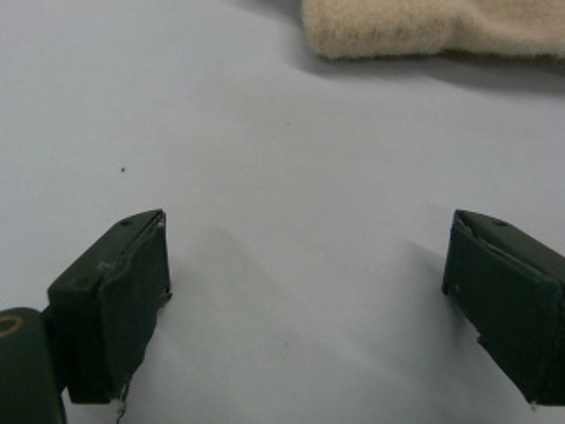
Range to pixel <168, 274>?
Approximately 4.0 in
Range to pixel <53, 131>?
Approximately 5.1 in
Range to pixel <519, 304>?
Approximately 2.7 in
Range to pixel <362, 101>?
Approximately 5.5 in
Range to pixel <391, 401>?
Approximately 3.7 in
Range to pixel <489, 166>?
Approximately 5.0 in
